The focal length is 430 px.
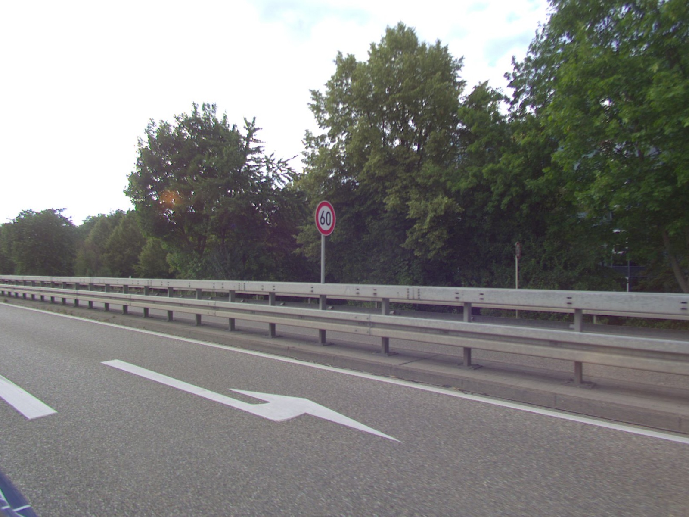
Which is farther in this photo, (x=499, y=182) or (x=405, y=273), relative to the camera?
(x=405, y=273)

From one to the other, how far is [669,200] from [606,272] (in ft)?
13.3

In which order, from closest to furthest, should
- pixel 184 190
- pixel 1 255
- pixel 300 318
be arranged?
pixel 300 318 < pixel 184 190 < pixel 1 255

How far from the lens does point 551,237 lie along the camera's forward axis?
16.7 m

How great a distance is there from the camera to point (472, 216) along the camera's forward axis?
17507mm

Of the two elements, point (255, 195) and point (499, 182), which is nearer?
point (499, 182)

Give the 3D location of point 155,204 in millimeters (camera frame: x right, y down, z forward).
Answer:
(-12723, -3516, 28457)

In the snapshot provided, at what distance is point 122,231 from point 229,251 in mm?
44018

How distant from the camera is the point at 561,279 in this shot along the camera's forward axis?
16.3 metres

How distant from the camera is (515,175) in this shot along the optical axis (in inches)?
599

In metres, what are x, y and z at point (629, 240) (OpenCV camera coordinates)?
(10.27, -0.65, 15.92)

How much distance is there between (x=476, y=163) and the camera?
17.9m

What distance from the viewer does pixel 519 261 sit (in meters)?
17.3

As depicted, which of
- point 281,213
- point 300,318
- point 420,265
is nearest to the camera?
point 300,318

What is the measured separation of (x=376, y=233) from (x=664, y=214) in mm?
13520

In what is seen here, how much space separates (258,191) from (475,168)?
16072 mm

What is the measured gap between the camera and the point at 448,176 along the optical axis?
1722 centimetres

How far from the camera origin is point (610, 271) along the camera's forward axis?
1642 cm

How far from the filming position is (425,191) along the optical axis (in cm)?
1822

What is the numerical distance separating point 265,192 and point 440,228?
1498cm

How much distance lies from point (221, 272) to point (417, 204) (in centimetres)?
1582

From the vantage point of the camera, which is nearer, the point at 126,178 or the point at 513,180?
the point at 513,180

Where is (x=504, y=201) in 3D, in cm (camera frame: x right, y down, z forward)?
(574, -199, 1568)
